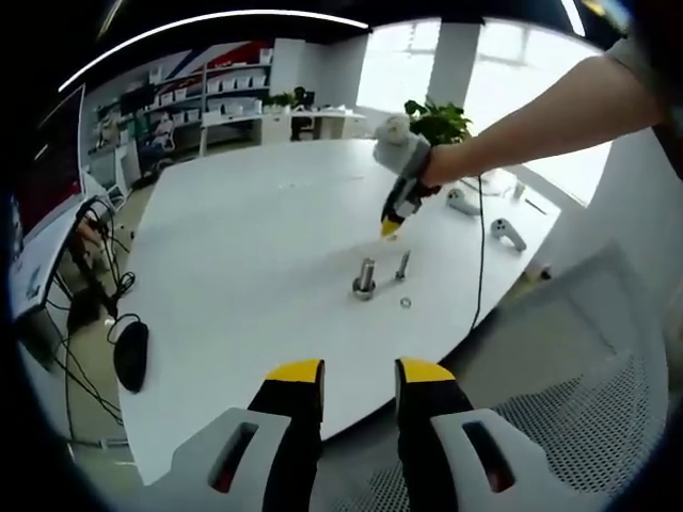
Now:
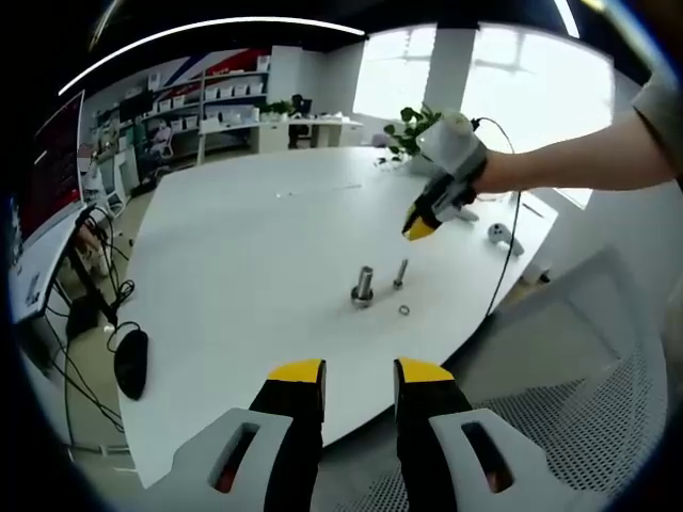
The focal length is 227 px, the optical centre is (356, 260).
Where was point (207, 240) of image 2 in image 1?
[209, 232]
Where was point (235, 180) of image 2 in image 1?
[237, 172]
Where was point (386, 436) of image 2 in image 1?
[388, 430]
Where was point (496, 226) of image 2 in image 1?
[499, 221]
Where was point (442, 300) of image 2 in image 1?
[444, 293]
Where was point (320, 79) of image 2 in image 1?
[323, 72]
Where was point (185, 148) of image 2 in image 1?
[187, 141]
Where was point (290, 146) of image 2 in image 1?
[293, 138]
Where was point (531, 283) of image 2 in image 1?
[533, 279]
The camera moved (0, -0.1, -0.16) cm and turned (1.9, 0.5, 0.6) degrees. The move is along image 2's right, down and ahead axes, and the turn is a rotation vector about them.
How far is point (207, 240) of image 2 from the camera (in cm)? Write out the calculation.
Same point in image 1: (209, 232)
Lens distortion: too large to triangulate
Estimated depth ≈ 42.7 cm
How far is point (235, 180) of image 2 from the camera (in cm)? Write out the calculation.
Same point in image 1: (237, 172)
Lens distortion: too large to triangulate
Estimated depth ≈ 69.9 cm
